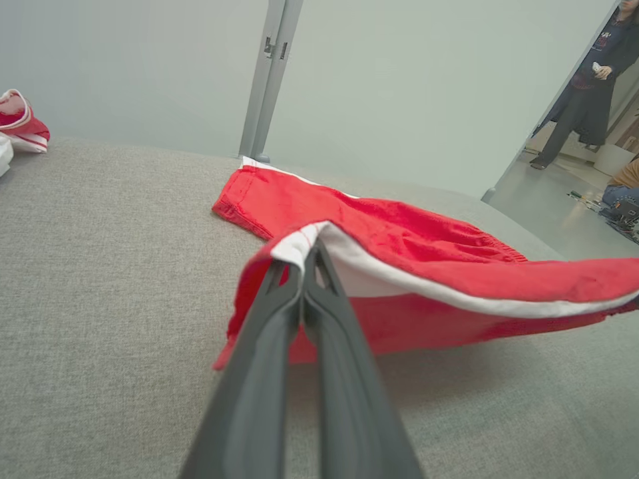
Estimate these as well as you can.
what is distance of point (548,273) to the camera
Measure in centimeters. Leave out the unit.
18.0

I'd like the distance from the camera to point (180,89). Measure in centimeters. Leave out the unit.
60.6

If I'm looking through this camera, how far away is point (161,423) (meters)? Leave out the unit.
0.157

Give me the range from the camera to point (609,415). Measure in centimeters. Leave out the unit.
29.7

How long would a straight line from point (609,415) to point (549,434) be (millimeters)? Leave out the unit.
94

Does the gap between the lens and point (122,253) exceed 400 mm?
no

